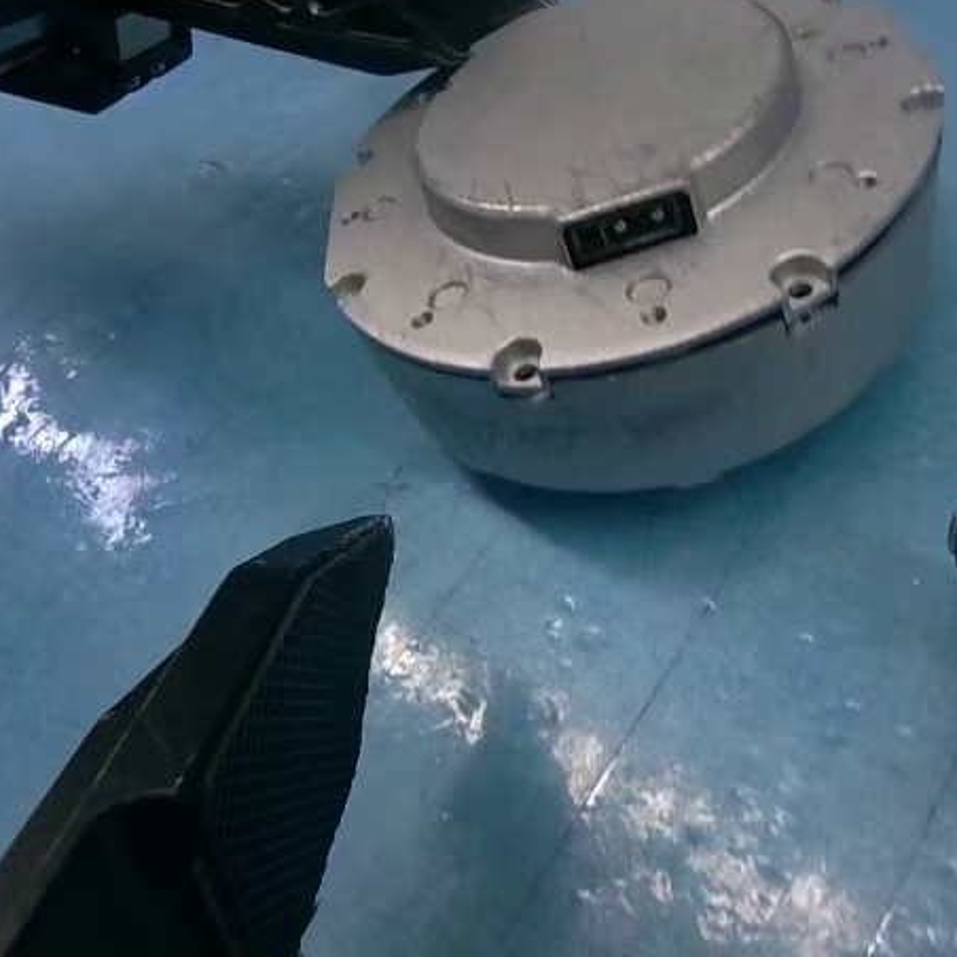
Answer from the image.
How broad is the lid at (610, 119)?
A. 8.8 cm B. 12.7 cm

A

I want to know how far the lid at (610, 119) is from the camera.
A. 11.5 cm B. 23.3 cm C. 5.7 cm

A

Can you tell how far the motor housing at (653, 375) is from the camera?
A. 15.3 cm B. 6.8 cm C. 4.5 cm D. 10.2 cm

D

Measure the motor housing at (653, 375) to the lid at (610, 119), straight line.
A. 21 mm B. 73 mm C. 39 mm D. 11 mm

C

